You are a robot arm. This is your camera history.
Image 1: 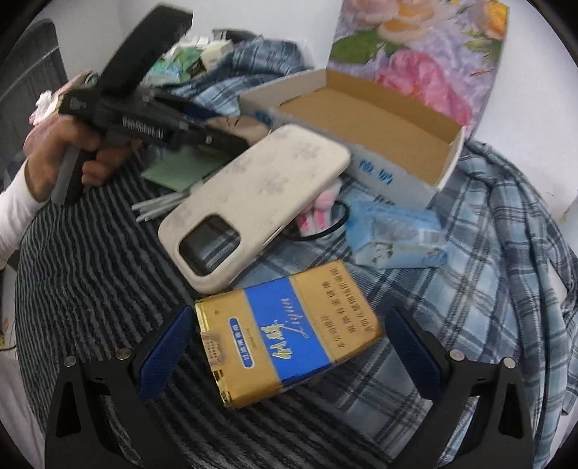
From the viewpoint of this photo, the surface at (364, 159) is 6.9 inches away.
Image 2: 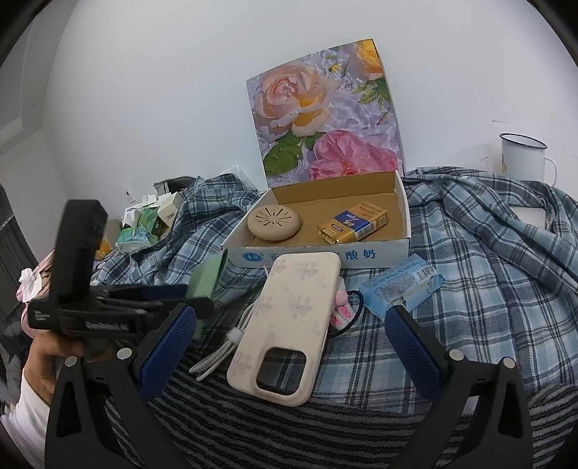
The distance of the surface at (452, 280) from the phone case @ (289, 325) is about 6.5 inches.
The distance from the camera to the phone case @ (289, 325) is 6.7 inches.
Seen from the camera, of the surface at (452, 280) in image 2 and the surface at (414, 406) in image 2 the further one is the surface at (452, 280) in image 2.
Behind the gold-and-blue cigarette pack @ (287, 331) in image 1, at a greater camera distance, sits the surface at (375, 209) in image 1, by 1.8 inches.
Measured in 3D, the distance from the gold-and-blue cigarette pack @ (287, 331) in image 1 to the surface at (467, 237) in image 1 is 7.2 inches.
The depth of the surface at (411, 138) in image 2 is 15.0 inches.
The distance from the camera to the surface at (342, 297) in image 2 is 7.3 inches.
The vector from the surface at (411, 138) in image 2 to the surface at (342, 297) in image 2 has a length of 14.9 inches.
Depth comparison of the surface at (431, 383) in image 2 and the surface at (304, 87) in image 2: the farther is the surface at (304, 87) in image 2.
